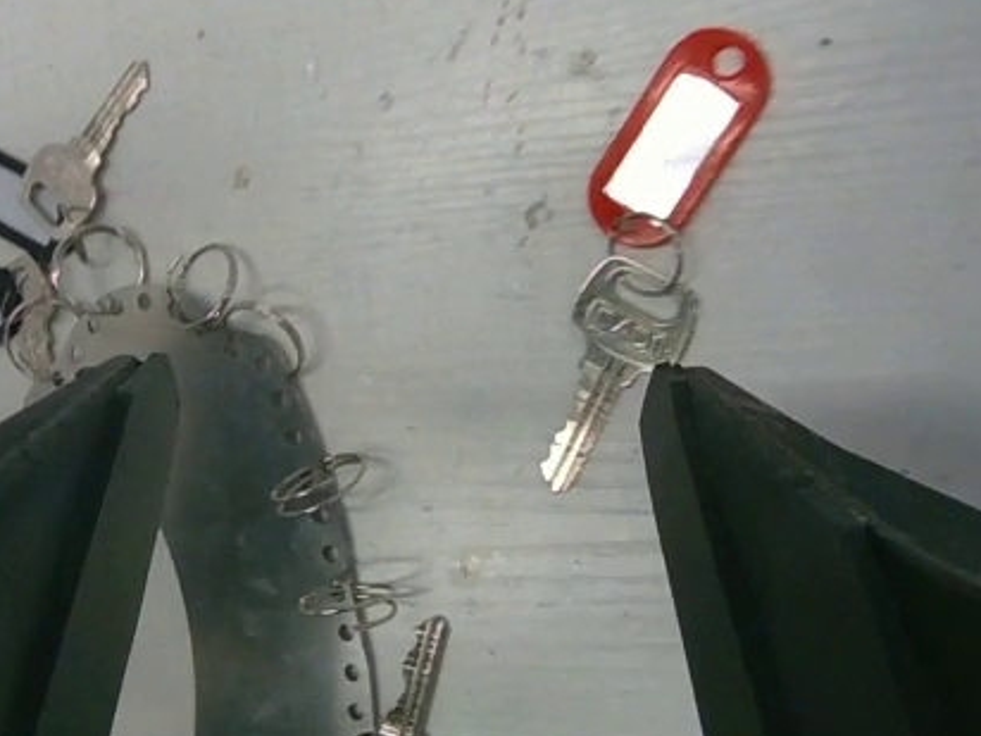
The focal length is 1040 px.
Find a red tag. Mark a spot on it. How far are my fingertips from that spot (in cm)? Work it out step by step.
Where the fingertips would meet: pixel (405, 380), depth ≈ 14.9 cm
Red tag: pixel (703, 101), depth ≈ 21.1 cm
Ahead = object depth − fingertip depth = 21.1 − 14.9 = 6.2 cm
Right of the fingertips ≈ 6.0 cm
Down from the fingertips ≈ -4.9 cm
Distance = √(ahead² + right² + down²) = √(6.2² + 6.0² + (-4.9)²) = 9.9 cm
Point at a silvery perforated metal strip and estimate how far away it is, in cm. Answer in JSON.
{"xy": [282, 665], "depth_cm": 25.4}
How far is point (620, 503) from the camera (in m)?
0.22
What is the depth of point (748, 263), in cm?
21.0
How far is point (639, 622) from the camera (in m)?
0.22
